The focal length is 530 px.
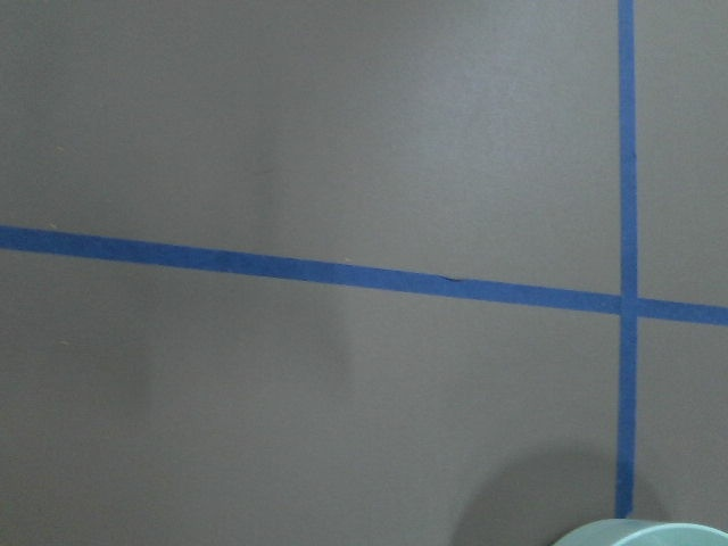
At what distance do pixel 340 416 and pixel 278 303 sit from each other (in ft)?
0.193

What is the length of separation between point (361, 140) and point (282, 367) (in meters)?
0.115

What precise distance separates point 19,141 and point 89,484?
14.9 centimetres

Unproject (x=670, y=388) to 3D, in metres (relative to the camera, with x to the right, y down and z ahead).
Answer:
(0.157, 0.058, 0.270)

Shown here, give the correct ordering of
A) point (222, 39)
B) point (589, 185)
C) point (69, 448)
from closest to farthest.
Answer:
point (69, 448)
point (222, 39)
point (589, 185)

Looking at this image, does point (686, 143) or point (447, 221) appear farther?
point (686, 143)

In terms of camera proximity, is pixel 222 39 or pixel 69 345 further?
pixel 222 39

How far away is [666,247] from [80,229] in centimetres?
28.8

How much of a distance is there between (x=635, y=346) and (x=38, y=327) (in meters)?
0.280

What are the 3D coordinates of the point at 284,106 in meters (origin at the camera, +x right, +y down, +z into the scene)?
(-0.038, -0.081, 0.252)

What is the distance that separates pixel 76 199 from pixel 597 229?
251mm

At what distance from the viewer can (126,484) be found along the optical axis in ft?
0.720

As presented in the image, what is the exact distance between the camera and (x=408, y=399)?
0.804 feet

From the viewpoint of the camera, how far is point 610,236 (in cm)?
27.5

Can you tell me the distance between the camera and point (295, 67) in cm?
25.6

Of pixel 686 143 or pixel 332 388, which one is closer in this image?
pixel 332 388

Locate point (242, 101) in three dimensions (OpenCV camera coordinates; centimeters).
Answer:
(-5.7, -8.2, 24.9)

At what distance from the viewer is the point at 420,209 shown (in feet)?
0.846

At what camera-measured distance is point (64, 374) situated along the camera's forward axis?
221 mm

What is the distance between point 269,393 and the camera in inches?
9.23

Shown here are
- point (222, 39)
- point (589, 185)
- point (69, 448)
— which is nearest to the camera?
point (69, 448)

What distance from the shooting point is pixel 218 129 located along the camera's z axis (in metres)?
0.245

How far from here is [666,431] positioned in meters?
0.266
